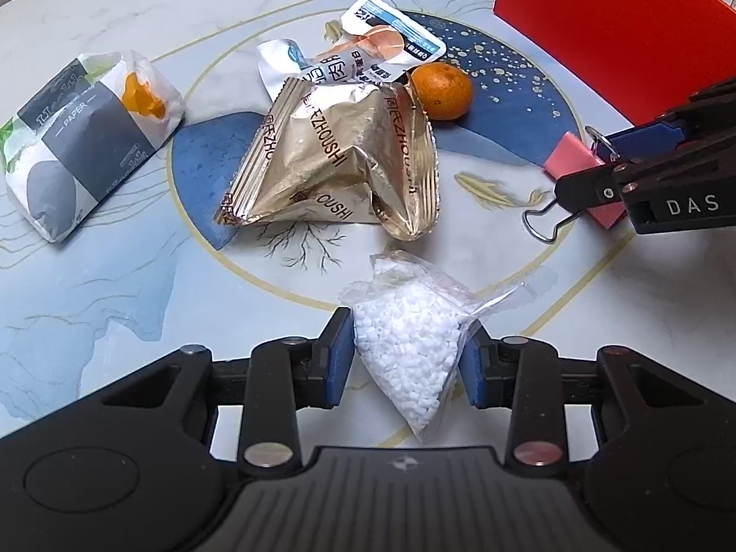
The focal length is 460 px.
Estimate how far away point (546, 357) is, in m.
0.094
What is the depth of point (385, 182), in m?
0.191
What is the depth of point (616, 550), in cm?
3.9
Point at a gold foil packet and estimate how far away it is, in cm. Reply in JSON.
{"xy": [348, 153], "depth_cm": 18.9}
